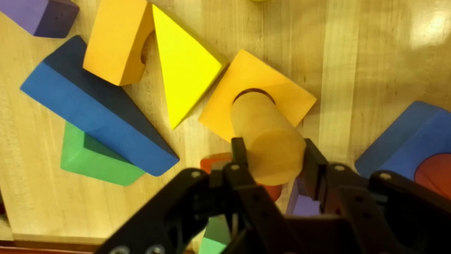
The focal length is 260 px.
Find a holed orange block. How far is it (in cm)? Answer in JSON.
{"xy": [281, 93], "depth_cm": 21.5}
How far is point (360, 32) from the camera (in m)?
0.213
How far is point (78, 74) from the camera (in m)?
0.225
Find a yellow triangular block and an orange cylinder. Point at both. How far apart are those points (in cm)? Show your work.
Yellow triangular block: at (187, 67), depth ~ 21.0 cm
Orange cylinder: at (267, 135), depth ~ 14.6 cm
Gap in the image plane ~ 7.7 cm
Depth gap = 21.0 - 14.6 = 6.4 cm
Straight-line distance = sqrt(gap in the image plane**2 + depth gap**2) = sqrt(7.7**2 + 6.4**2) = 10.0 cm
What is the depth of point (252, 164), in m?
0.150
